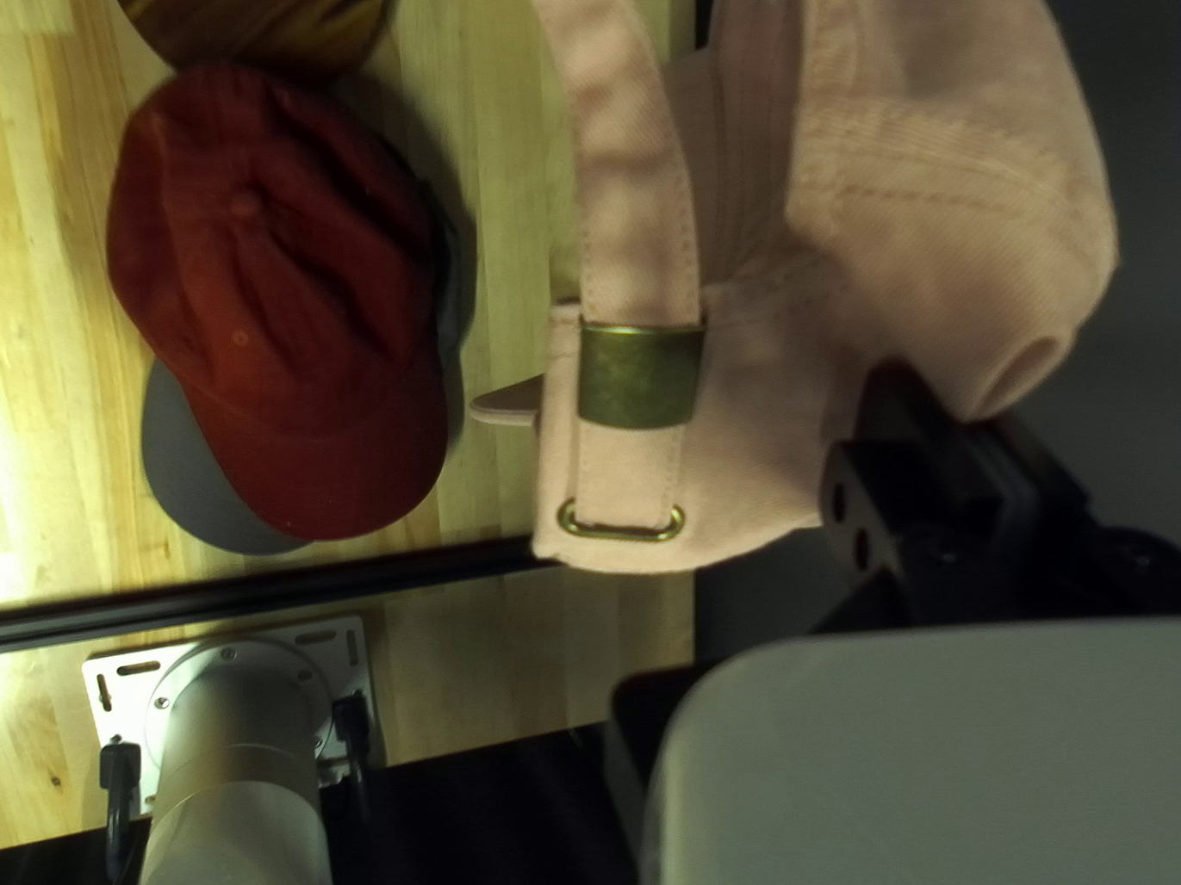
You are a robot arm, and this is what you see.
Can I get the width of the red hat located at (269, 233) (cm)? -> 16.3 cm
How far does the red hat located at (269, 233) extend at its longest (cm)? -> 26.9 cm
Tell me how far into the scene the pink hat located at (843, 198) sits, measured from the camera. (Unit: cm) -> 13.6 cm
